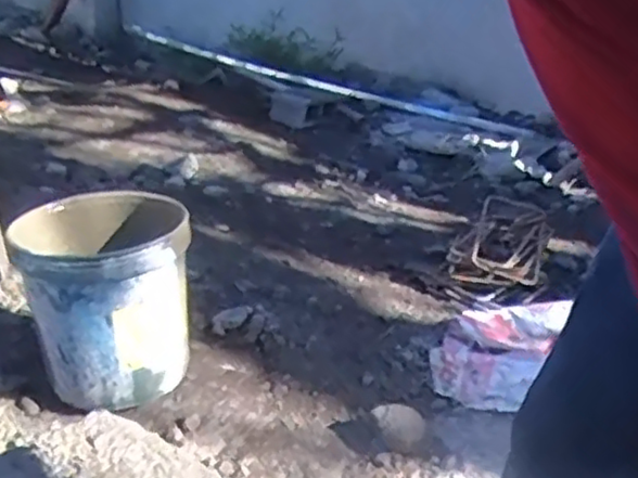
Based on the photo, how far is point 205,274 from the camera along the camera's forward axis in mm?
1981

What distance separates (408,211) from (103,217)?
166.1cm

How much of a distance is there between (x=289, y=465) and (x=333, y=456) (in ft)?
0.273

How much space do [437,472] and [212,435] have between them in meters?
0.415

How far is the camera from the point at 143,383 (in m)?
1.386

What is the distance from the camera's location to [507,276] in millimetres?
2057

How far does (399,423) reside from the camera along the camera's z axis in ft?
4.535

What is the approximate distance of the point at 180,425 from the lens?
137.7cm

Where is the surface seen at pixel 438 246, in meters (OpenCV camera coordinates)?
(0.412, 0.026, 2.534)

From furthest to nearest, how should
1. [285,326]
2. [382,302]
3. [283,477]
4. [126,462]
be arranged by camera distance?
[382,302] > [285,326] > [283,477] > [126,462]

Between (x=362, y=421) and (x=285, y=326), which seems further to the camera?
(x=285, y=326)

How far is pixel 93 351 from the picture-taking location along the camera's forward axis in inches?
51.39

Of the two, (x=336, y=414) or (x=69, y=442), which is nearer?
(x=69, y=442)

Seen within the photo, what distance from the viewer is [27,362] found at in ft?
5.012

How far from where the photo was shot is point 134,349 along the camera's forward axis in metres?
1.324

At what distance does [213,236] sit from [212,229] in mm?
87

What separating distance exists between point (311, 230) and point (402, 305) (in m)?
0.709

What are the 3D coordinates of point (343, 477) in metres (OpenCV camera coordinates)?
(0.042, 0.413, 1.276)

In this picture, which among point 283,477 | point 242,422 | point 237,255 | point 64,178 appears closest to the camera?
point 283,477

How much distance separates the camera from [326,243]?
2.488 metres

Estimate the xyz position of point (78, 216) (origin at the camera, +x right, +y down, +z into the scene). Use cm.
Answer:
(-48.0, -4.5, 147.3)

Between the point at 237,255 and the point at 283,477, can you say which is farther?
the point at 237,255

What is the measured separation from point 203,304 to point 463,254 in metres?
0.775
